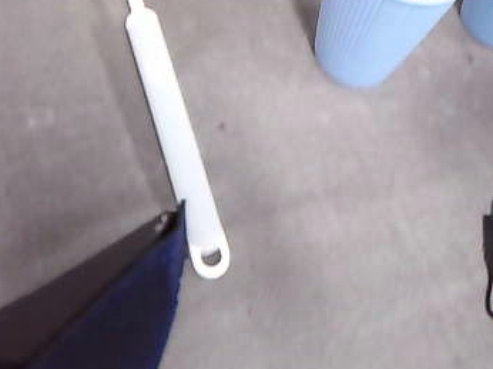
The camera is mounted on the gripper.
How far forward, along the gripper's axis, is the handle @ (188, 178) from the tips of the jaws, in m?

about 0.21 m

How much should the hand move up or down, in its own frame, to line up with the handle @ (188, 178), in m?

down 0.10 m

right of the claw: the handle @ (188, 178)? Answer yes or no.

no

